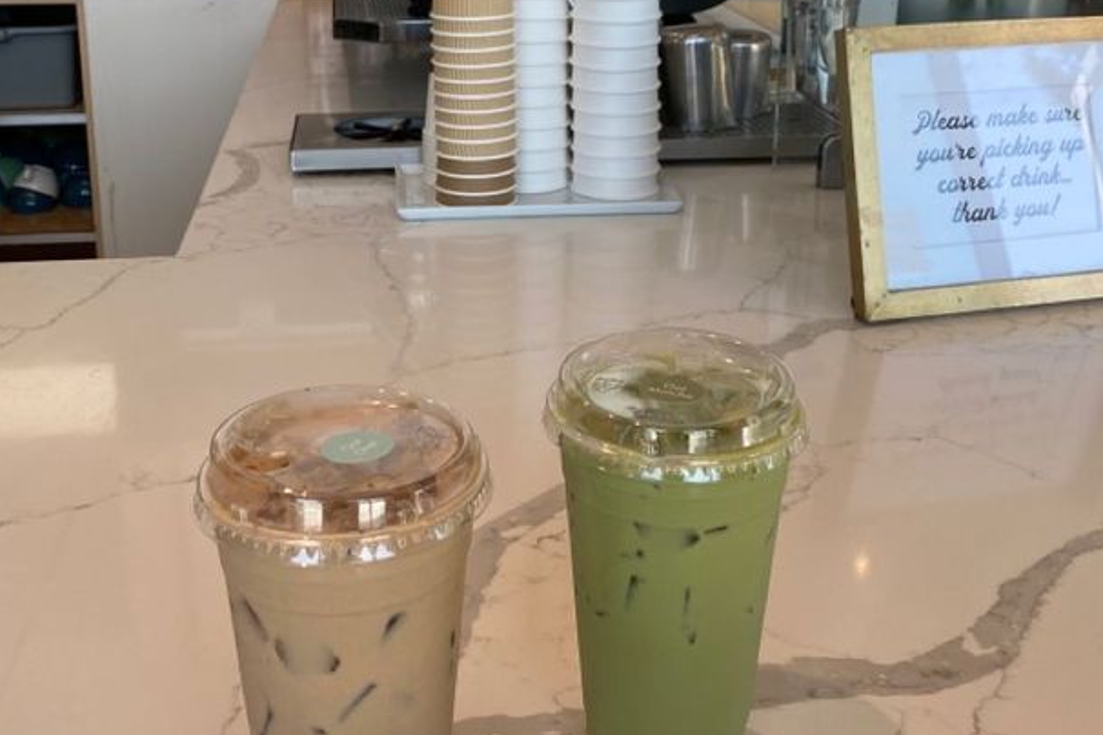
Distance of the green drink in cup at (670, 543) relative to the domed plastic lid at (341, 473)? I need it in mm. 136 millimeters
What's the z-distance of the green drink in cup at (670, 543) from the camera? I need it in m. 0.815 meters
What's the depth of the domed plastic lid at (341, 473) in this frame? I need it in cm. 77.0 centimeters
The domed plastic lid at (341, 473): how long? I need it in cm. 10.6 centimeters
